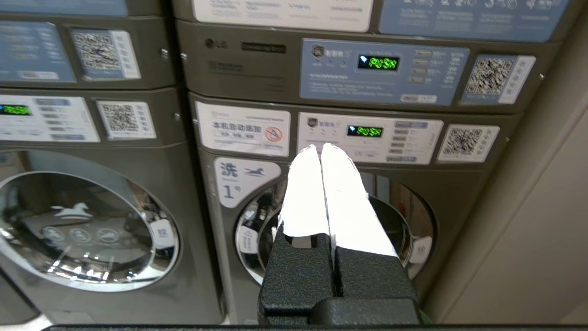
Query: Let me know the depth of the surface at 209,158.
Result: 665 millimetres
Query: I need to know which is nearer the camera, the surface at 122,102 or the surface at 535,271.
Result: the surface at 122,102
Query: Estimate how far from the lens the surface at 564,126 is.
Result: 594 millimetres
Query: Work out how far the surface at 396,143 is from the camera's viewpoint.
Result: 608 millimetres
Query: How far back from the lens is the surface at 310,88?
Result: 545 millimetres
